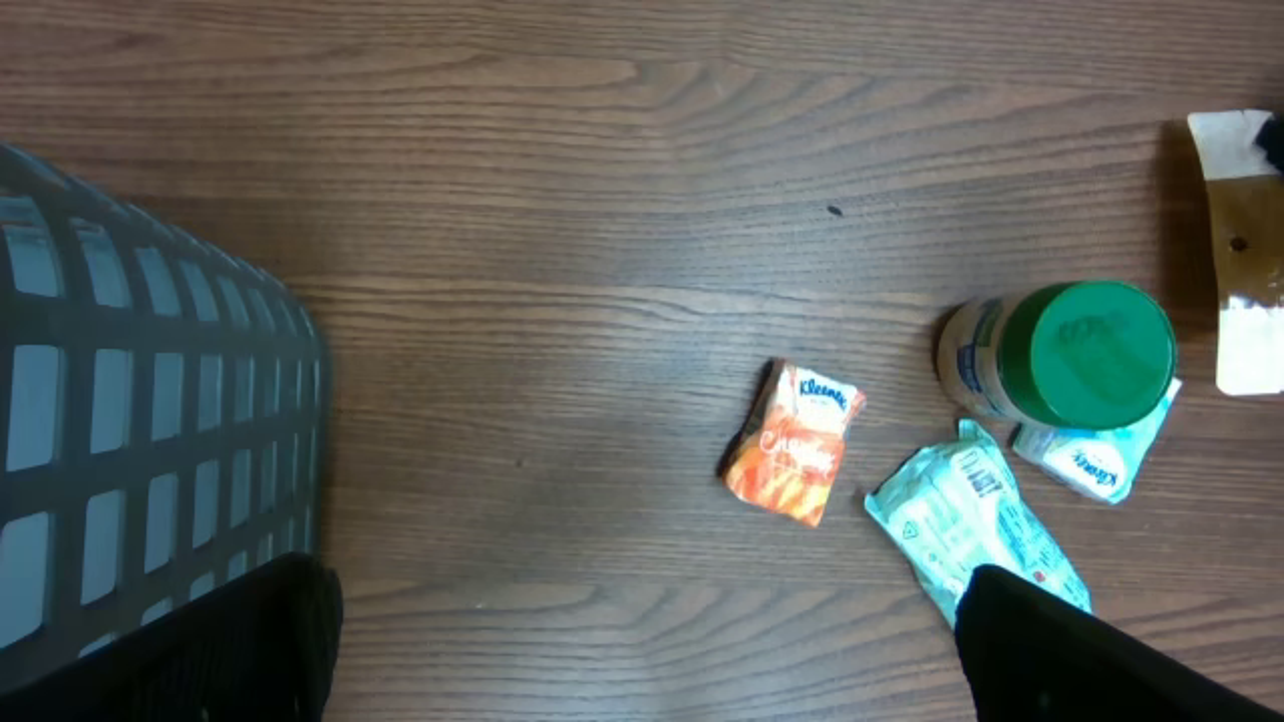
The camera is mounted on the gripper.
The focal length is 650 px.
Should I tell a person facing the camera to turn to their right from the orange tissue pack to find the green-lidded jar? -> no
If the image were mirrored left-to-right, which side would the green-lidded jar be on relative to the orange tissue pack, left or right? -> left
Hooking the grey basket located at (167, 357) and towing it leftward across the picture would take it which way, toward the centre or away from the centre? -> away from the centre
